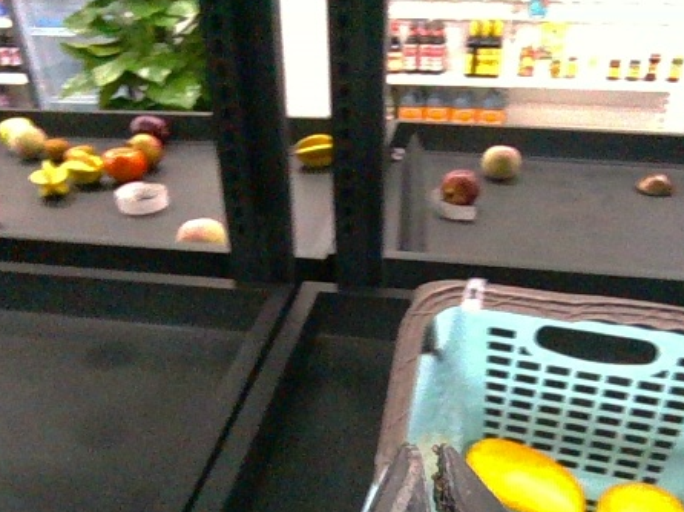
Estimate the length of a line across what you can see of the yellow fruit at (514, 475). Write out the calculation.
Actual size ≈ 11.8 cm
Edges: (468, 452), (584, 510)
Size in the image = √((584 − 468)² + (510 − 452)²) = 130 px
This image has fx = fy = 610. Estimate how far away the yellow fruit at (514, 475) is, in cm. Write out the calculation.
Distance from the camera = focal length × actual size ÷ size in the image = 610 × 11.8 ÷ 130 = 55.4 cm
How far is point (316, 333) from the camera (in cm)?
85.0
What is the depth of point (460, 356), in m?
0.583
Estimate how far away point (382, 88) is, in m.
0.729
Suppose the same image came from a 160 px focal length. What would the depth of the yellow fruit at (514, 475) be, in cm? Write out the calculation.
Distance from the camera = focal length × actual size ÷ size in the image = 160 × 11.8 ÷ 130 = 14.5 cm
